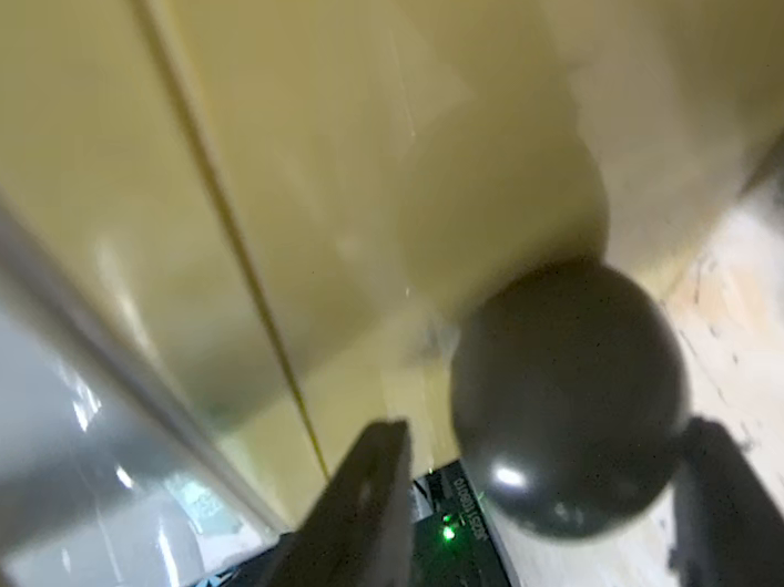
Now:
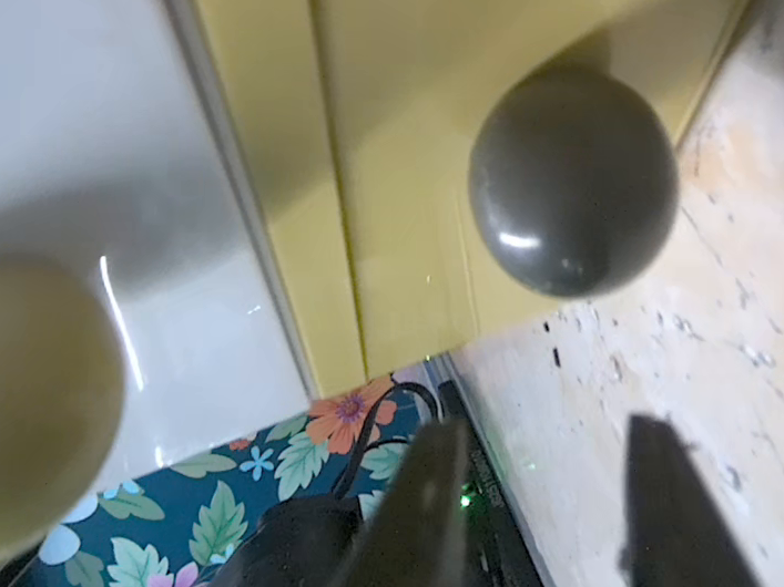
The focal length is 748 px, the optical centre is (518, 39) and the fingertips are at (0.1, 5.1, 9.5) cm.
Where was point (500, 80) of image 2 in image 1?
[482, 282]
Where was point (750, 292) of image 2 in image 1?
[756, 439]
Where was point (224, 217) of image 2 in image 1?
[164, 450]
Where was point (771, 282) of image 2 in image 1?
[780, 438]
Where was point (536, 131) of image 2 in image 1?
[523, 363]
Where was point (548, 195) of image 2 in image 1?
[539, 433]
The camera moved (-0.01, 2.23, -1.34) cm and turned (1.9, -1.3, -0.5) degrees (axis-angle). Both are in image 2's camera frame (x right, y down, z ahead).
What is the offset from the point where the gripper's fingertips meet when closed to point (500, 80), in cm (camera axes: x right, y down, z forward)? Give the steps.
In image 1: (482, 282)
Lens distortion: small
Corrected for the turn = (482, 282) rotated by (-1.9, 1.3, 0.5) degrees = (496, 309)
Disparity in y = 309 - 80 = 229 px
Pixels from centre = 309 - 39 = 270 px
Depth = (focal length * move down - pixels from centre * move ahead) / disparity = (748 * 2.23 - 270 * (-1.34)) / 229 = (1668.04 - (-361.8)) / 229 = 2029.84 / 229 = 8.9 cm
Right of the camera = (x - centre x) * depth / focal length = (500 - 518) * 8.9 / 748 = -0.2 cm
Down from the camera = (y - centre y) * depth / focal length = (80 - 39) * 8.9 / 748 = 0.5 cm
Offset = (right, down, depth) - fingertips = (-0.2, 0.5, 8.9) - (0.1, 5.1, 9.5) = (-0.3, -4.6, -0.6) cm
Between the fingers? no
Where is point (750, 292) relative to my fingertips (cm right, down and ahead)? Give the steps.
In image 1: (756, 439)
Lens distortion: small
Corrected for the turn = (756, 439) rotated by (-1.9, 1.3, 0.5) degrees = (776, 477)
Disparity in y = 477 - 292 = 185 px
Pixels from centre = 477 - 39 = 438 px
Depth = (focal length * move down - pixels from centre * move ahead) / disparity = (748 * 2.23 - 438 * (-1.34)) / 185 = (1668.04 - (-586.92)) / 185 = 2254.96 / 185 = 12.2 cm
Right of the camera ~ 3.8 cm
Down from the camera ~ 3.9 cm
Offset = (right, down, depth) - fingertips = (3.8, 3.9, 12.2) - (0.1, 5.1, 9.5) = (3.7, -1.2, 2.7) cm
Between the fingers? no
